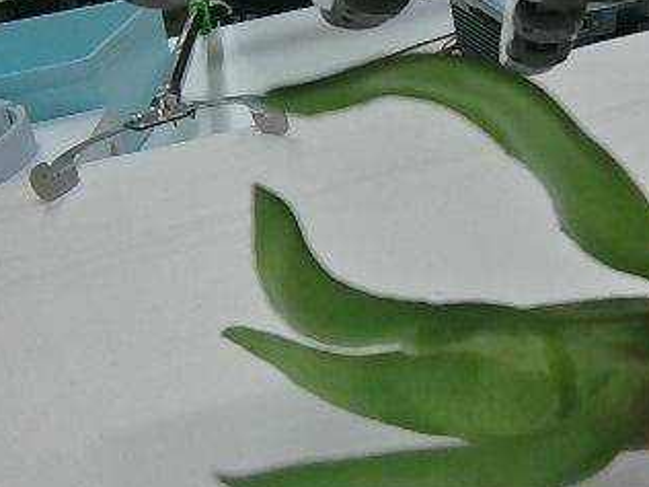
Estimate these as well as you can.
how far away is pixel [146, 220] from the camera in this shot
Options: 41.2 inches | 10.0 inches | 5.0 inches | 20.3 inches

20.3 inches

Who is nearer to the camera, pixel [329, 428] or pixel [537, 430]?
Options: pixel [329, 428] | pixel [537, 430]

pixel [537, 430]

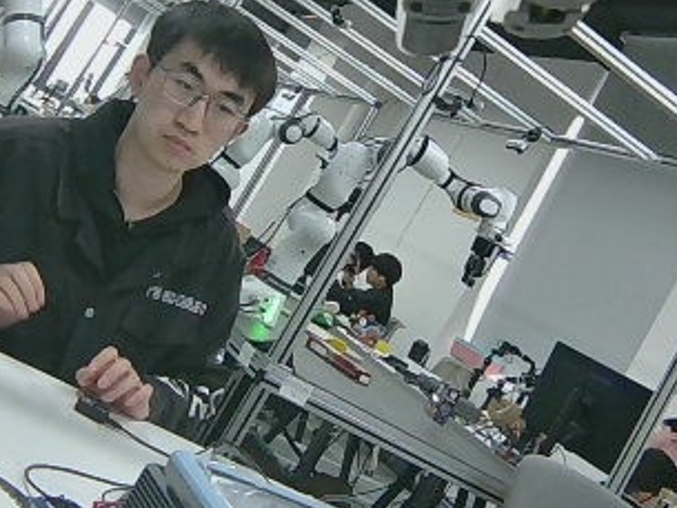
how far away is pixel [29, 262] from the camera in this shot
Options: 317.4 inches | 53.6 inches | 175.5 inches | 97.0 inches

53.6 inches

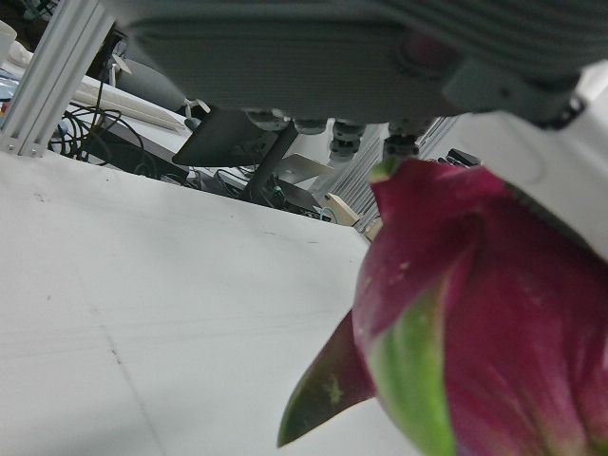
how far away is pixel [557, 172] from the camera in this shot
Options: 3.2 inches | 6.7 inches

3.2 inches

